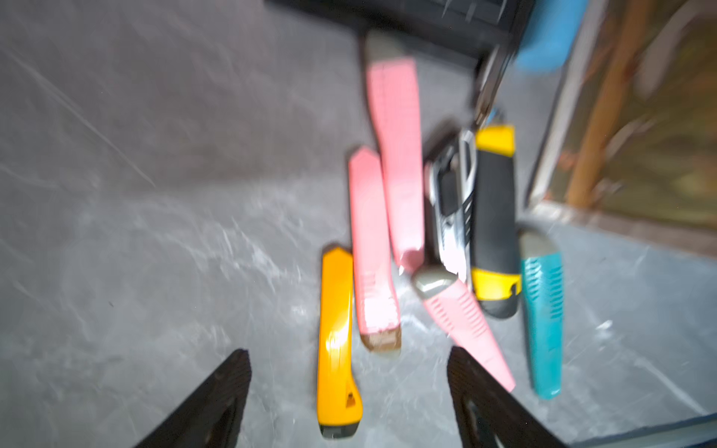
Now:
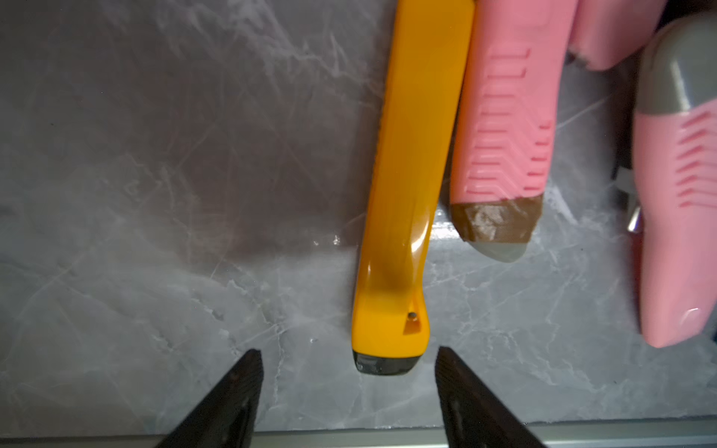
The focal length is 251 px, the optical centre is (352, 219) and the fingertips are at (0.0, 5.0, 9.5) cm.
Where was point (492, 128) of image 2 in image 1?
[368, 301]
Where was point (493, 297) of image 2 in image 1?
[398, 377]
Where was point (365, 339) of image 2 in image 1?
[325, 413]
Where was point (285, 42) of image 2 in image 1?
[276, 270]
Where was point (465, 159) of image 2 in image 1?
[361, 314]
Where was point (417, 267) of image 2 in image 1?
[348, 364]
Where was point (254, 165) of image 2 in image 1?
[260, 321]
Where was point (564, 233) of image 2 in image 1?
[424, 338]
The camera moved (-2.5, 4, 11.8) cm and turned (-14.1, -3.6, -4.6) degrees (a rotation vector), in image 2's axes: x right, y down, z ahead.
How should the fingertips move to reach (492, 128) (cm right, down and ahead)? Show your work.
In image 1: (368, 301)
Lens distortion: small
Without the rotation = (368, 301) rotated by (14.1, 3.6, 4.6) degrees = (379, 238)
Disparity in x = 379 - 492 = -113 px
Pixels from centre = 379 - 352 = 27 px
Depth = (focal length · move right - pixels from centre · move ahead) / disparity = (251 · (-2.5) - 27 · 11.8) / (-113) = (-627.5 - 318.6) / (-113) = -946.1 / (-113) = 8.4 cm
Right of the camera = (x - centre x) · depth / focal length = (492 - 352) · 8.4 / 251 = 4.7 cm
Down from the camera = (y - centre y) · depth / focal length = (128 - 219) · 8.4 / 251 = -3.0 cm
Offset = (right, down, depth) - fingertips = (4.7, -3.0, 8.4) - (0.0, 5.0, 9.5) = (4.7, -8.0, -1.1) cm
Would the fingertips close on that exact spot? no
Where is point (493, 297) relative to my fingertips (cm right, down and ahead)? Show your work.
In image 1: (398, 377)
Lens distortion: small
Without the rotation = (398, 377) rotated by (14.1, 3.6, 4.6) degrees = (399, 306)
Disparity in x = 399 - 493 = -94 px
Pixels from centre = 399 - 352 = 47 px
Depth = (focal length · move right - pixels from centre · move ahead) / disparity = (251 · (-2.5) - 47 · 11.8) / (-94) = (-627.5 - 554.6) / (-94) = -1182.1 / (-94) = 12.6 cm
Right of the camera ≈ 7.1 cm
Down from the camera ≈ 3.7 cm
Offset = (right, down, depth) - fingertips = (7.1, 3.7, 12.6) - (0.0, 5.0, 9.5) = (7.1, -1.3, 3.1) cm
Would the fingertips close on that exact spot? no
